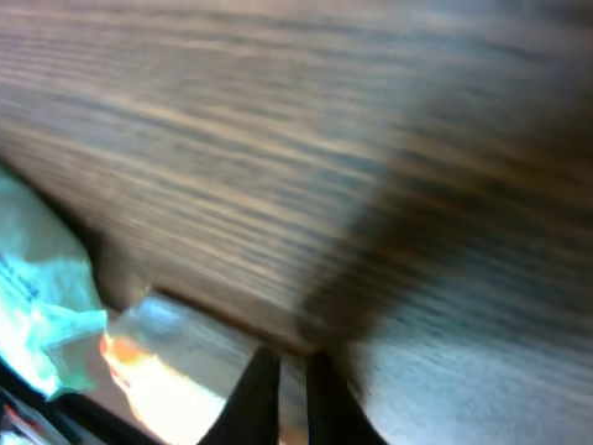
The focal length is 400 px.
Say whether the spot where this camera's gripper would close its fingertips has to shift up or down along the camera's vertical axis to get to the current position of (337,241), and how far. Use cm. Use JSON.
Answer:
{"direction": "up", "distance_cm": 3.1}

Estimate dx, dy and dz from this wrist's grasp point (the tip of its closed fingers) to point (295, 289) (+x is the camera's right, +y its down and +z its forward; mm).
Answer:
(-2, -18, 1)

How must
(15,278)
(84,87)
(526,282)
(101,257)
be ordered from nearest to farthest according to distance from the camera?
(526,282) < (84,87) < (15,278) < (101,257)

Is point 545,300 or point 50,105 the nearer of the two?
point 545,300

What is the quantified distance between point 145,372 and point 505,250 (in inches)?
3.98

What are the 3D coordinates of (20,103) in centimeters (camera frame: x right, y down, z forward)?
(-7.4, -3.2, 10.8)

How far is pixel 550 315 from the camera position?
65 millimetres

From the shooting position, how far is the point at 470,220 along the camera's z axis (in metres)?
0.062

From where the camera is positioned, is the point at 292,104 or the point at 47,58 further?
the point at 47,58

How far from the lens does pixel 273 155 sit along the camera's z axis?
74mm

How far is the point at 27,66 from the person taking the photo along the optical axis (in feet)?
0.313

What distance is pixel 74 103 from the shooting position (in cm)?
9.5

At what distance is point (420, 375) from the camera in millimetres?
92

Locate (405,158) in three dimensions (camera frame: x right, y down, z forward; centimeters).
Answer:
(1.7, -1.0, 6.1)

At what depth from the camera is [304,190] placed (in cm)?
7.6

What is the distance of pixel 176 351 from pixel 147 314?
0.019m

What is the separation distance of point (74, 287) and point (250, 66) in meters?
0.089

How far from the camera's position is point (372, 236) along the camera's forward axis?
0.243ft

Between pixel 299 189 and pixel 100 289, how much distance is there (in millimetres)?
124

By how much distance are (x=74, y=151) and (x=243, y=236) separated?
5.5 cm

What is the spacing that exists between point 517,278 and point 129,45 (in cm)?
8.0

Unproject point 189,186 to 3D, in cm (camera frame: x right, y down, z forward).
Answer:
(-2.4, -0.8, 9.2)

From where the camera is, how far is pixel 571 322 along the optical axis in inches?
2.51

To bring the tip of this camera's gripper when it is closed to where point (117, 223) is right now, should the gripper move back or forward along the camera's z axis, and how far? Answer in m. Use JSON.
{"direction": "forward", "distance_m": 0.027}

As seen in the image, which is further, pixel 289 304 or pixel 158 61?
pixel 289 304

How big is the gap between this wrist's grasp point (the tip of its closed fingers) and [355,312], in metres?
0.019

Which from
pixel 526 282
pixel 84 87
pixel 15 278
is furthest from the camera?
pixel 15 278
